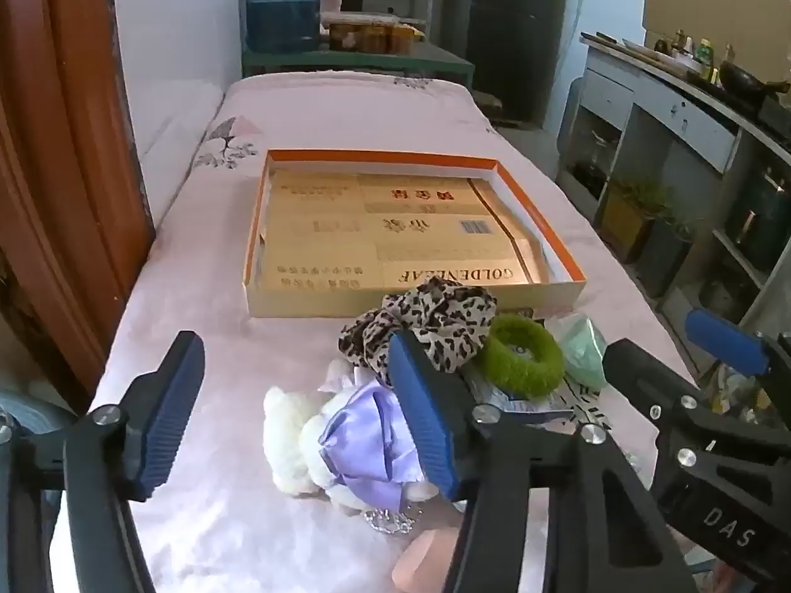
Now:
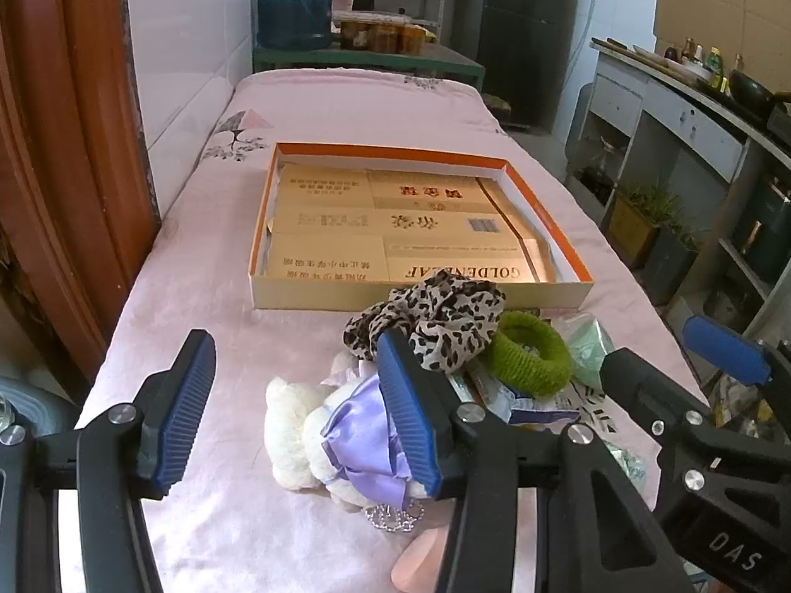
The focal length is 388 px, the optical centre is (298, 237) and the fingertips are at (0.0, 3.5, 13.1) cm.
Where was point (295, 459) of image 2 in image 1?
[295, 466]
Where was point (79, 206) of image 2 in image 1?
[73, 220]
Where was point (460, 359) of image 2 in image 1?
[453, 365]
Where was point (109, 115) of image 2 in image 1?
[100, 128]
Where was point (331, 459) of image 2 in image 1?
[328, 466]
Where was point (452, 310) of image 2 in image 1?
[444, 316]
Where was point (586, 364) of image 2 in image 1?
[579, 364]
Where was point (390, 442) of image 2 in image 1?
[385, 449]
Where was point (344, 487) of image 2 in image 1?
[342, 492]
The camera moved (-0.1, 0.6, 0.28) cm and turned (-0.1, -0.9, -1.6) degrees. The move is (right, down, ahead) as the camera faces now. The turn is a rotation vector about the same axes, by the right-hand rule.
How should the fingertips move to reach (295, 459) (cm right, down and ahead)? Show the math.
Same point in image 1: (295, 466)
Lens distortion: too large to triangulate
Depth ≈ 17.9 cm
Right of the camera ≈ -0.1 cm
Down from the camera ≈ 11.6 cm
From the fingertips = (right, down, depth) - fingertips = (-0.1, 11.6, 17.9) - (0.0, 3.5, 13.1) = (-0.1, 8.1, 4.8) cm
Would the fingertips close on that exact spot? no
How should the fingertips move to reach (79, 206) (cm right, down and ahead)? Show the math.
Same point in image 1: (73, 220)
Lens distortion: too large to triangulate
Depth ≈ 28.9 cm
Right of the camera ≈ -18.4 cm
Down from the camera ≈ -2.6 cm
From the fingertips = (right, down, depth) - fingertips = (-18.4, -2.6, 28.9) - (0.0, 3.5, 13.1) = (-18.4, -6.1, 15.8) cm
Would the fingertips close on that exact spot? no
